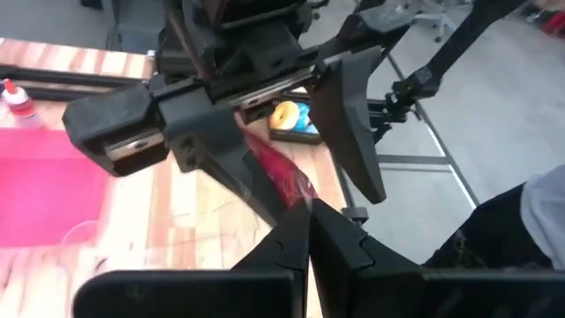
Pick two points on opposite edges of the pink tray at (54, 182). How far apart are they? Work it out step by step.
Actual span ≈ 19.3 cm
Opposite edges: (54, 130), (54, 244)
Span in the image = 244 − 130 = 114 px
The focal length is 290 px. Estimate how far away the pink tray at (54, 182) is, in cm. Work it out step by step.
Depth = focal length × actual span / span in the image = 290 × 19.3 / 114 = 49.1 cm
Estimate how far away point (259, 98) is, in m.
0.162
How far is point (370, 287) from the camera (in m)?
0.051
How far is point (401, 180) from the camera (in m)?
1.937
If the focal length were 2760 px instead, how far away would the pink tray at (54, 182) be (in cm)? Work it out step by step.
Depth = focal length × actual span / span in the image = 2760 × 19.3 / 114 = 467.3 cm
